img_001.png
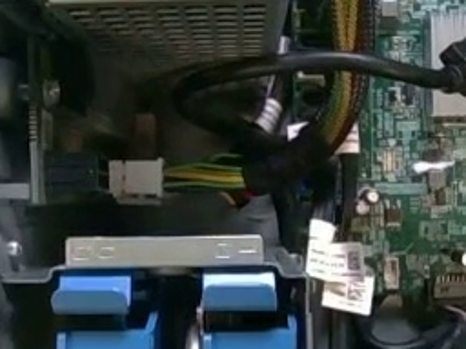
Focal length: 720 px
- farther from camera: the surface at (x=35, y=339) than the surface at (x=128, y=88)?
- No
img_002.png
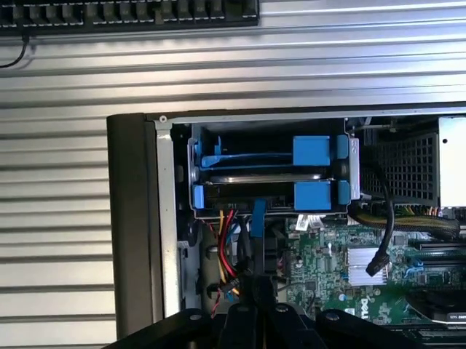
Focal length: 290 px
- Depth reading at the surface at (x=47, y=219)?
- 378 millimeters
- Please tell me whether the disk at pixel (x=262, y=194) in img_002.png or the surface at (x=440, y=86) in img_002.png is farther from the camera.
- The surface at (x=440, y=86) in img_002.png
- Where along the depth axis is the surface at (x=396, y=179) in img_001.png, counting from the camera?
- 298 millimeters
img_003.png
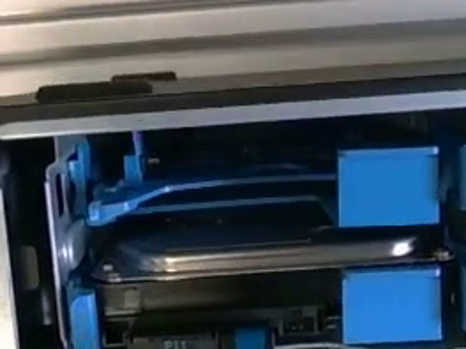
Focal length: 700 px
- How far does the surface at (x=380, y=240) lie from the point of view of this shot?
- 195 millimeters
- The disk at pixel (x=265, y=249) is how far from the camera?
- 195 millimeters
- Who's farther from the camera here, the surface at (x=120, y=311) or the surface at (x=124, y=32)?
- The surface at (x=124, y=32)
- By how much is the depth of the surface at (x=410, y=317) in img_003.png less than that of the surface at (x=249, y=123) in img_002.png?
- 37 millimeters
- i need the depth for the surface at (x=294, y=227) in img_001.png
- 289 millimeters
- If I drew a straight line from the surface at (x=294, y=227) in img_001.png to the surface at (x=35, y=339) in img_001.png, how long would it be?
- 140 millimeters
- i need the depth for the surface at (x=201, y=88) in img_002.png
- 371 millimeters
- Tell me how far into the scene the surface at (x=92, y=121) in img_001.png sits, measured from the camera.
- 201 millimeters
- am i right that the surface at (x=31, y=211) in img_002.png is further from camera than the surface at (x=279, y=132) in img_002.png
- Yes
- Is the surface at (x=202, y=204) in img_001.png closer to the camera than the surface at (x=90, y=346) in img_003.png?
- No
